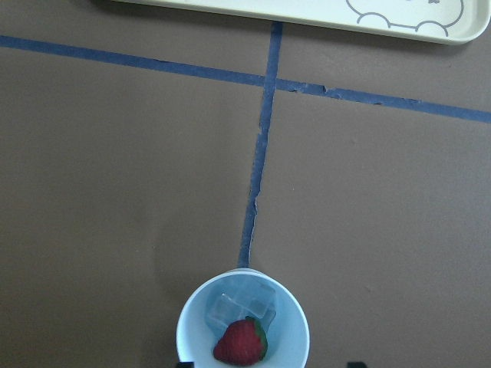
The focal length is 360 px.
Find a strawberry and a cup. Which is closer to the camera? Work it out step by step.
Strawberry: at (242, 342), depth ≈ 25.8 cm
Cup: at (187, 330), depth ≈ 23.4 cm
Depths: 23.4 < 25.8
Closer to the camera: cup
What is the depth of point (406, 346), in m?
0.292
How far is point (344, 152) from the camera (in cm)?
30.9
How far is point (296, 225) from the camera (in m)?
0.300
